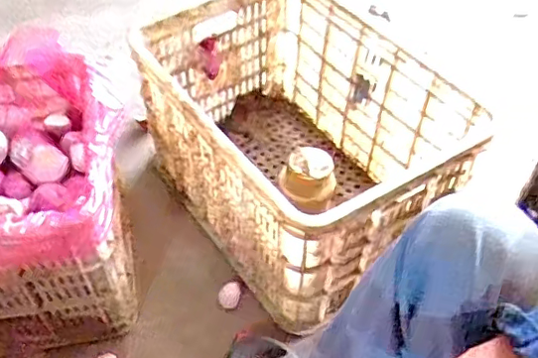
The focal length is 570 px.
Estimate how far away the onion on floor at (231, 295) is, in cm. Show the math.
Edges: (229, 281), (229, 310)
Real size ~ 4.8 cm
Size in pixels = 310 - 281 = 29 px
Distance = focal length * real size / size in pixels = 570 * 4.8 / 29 = 94.3 cm
